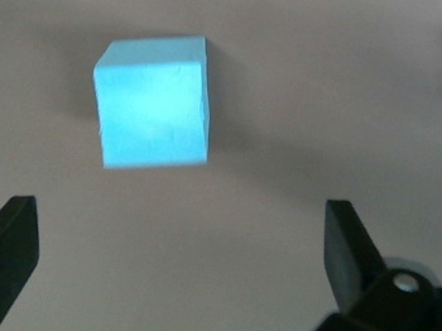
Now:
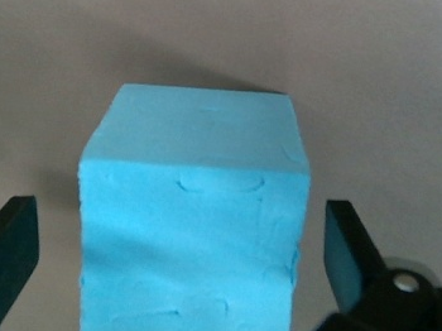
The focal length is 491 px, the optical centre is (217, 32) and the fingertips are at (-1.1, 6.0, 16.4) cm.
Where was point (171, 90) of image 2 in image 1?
[138, 40]
